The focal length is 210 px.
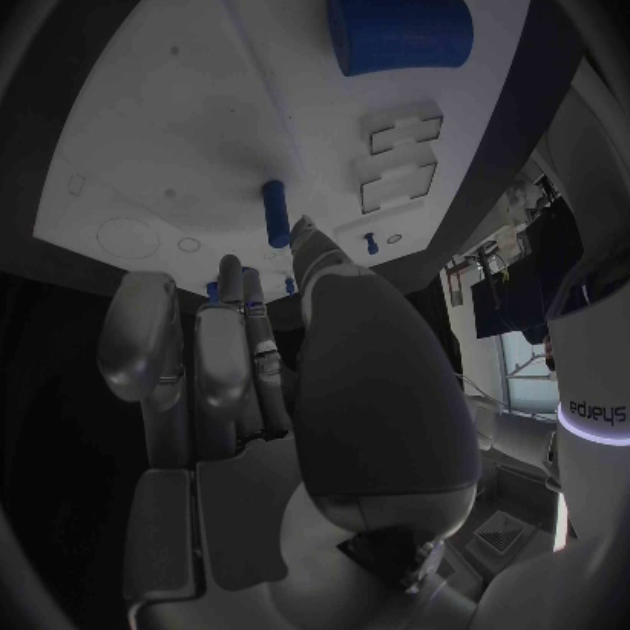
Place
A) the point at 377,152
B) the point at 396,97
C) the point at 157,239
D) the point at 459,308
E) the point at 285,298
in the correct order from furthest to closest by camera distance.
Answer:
the point at 459,308 > the point at 285,298 > the point at 157,239 > the point at 377,152 > the point at 396,97

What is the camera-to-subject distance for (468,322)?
9.129 ft

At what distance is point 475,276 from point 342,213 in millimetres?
3579

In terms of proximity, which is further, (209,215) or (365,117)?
(209,215)

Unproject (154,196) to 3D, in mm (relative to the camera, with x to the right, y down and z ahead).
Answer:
(-106, -64, 102)

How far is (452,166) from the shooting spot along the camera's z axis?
164 mm

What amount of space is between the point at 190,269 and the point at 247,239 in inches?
3.21

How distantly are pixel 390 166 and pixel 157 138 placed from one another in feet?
0.511

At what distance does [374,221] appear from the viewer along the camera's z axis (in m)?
0.223

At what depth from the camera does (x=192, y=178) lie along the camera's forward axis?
0.345ft

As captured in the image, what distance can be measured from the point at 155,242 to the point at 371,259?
306 millimetres

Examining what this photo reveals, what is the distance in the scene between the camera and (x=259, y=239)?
0.211 meters

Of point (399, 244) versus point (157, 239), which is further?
point (399, 244)

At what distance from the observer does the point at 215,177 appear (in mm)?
111

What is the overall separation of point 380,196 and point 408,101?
70 millimetres

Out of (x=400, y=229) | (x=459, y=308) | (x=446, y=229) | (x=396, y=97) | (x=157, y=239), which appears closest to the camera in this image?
(x=396, y=97)

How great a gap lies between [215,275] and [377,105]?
235 millimetres

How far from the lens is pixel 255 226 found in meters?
0.171

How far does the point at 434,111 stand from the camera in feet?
0.342

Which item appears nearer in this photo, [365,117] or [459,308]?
[365,117]

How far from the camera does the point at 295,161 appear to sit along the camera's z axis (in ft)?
0.408

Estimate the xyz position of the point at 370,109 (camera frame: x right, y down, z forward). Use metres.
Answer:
(0.038, -0.107, 0.107)

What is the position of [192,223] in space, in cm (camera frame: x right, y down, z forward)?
(-9.8, -6.0, 14.2)
